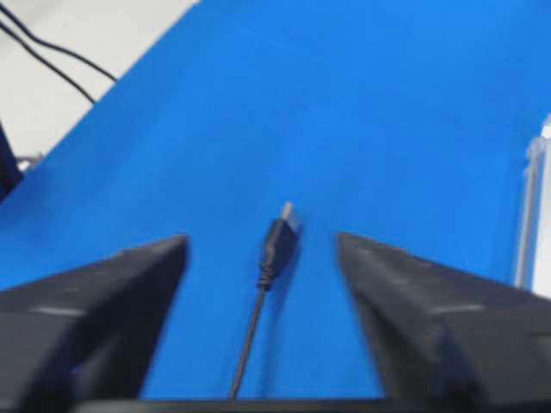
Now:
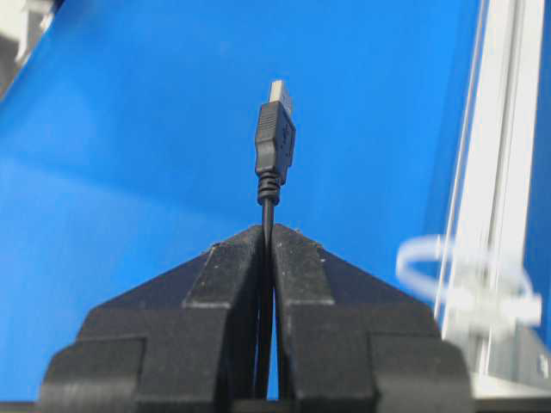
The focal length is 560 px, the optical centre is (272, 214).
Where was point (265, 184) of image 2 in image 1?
moved
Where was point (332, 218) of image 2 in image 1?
out of view
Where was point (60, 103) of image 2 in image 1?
out of view
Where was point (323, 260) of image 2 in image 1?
on the gripper
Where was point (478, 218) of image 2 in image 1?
out of view
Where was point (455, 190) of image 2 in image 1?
out of view
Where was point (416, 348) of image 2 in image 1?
on the gripper
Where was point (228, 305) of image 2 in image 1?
on the gripper
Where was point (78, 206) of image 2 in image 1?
out of view
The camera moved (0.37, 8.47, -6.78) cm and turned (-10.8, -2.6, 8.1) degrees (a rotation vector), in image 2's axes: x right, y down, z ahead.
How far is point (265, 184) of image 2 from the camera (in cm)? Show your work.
Match in image 1: it moved, so can't triangulate
Depth by eye ~ 16.0 cm
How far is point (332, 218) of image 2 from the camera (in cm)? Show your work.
Match in image 1: out of view, so can't triangulate
Depth by eye ~ 27.6 cm
